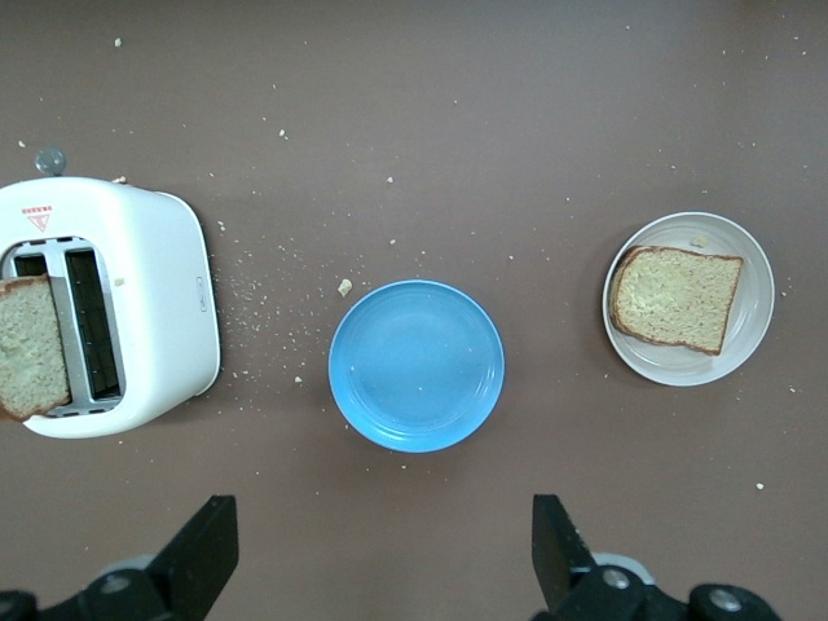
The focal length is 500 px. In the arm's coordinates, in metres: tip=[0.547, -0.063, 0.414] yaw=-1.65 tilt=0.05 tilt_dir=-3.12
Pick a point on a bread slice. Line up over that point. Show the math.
Bread slice: pixel (30, 347)
Spot straight below the gripper: (407, 321)
Error right in the image ≈ -0.293 m
Error up in the image ≈ 0.012 m, ignoring height (the point only appears below the landing spot because of the viewpoint)
Image right, in the arm's axes = (cos(yaw), sin(yaw)) = (cos(-1.65), sin(-1.65)) = (-0.079, -0.997)
Image up, in the arm's axes = (-sin(yaw), cos(yaw)) = (0.997, -0.079)
Move = error right × image right + error up × image up = -0.293 × (-0.079, -0.997) + 0.012 × (0.997, -0.079) = (0.035, 0.291) m
New position = tip + move = (0.547, -0.063) + (0.035, 0.291) = (0.582, 0.228) m
Distance to move = √(0.035² + 0.291²) = 0.293 m
Lined up before moving (within 0.02 m)? 0.293 ≥ 0.02, so no
